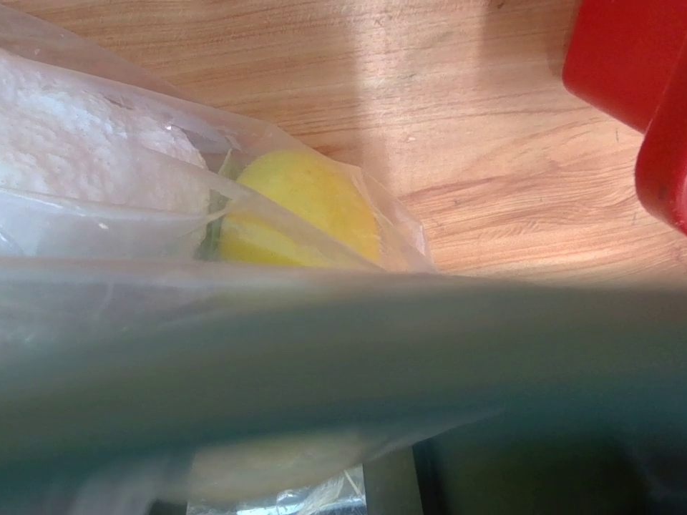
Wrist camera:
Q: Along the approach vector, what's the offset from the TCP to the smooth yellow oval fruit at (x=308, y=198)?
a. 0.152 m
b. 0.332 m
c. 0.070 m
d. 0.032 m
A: d.
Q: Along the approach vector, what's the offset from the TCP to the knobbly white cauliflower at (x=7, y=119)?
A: 0.026 m
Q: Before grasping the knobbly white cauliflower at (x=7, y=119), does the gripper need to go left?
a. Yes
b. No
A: a.
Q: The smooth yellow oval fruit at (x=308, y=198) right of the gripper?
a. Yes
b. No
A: a.
